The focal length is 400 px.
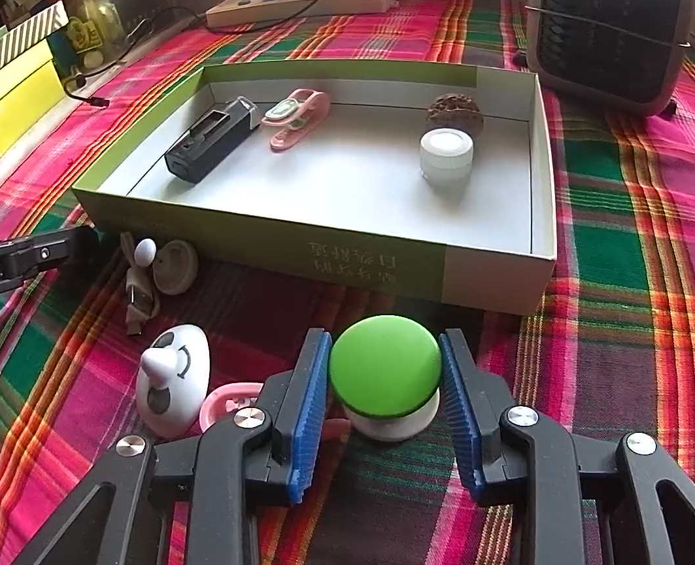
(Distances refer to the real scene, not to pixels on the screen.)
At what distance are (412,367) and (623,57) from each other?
24.0 cm

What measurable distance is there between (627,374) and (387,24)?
39.4cm

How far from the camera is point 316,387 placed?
0.099 metres

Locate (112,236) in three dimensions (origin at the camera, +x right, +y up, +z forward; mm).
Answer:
(-142, 24, 212)

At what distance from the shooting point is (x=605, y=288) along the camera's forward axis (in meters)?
0.147

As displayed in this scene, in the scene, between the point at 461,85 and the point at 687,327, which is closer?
the point at 687,327

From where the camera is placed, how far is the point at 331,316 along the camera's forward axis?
161 mm

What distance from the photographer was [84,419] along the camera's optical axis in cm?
14.4

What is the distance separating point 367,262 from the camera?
14.6 centimetres

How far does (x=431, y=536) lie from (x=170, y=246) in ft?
0.520

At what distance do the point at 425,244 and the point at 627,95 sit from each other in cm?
20.7

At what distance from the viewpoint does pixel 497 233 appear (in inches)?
6.74

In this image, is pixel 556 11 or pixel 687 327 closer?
pixel 687 327

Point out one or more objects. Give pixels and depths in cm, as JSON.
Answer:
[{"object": "fan heater", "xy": [612, 16], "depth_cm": 17.0}, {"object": "white face-shaped gadget", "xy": [170, 380], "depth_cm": 12.7}, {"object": "pink clip", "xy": [296, 119], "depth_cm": 23.0}, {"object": "small white jar", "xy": [446, 154], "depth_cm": 18.0}, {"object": "shallow green-sided box", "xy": [265, 233], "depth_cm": 15.2}, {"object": "green-lidded white jar", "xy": [384, 366], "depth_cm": 11.4}]

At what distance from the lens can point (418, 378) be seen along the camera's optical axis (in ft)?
0.361

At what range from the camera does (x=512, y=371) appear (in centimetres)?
13.5

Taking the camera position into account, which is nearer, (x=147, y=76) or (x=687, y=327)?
(x=687, y=327)

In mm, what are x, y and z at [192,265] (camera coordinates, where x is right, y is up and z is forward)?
(-70, 7, 171)
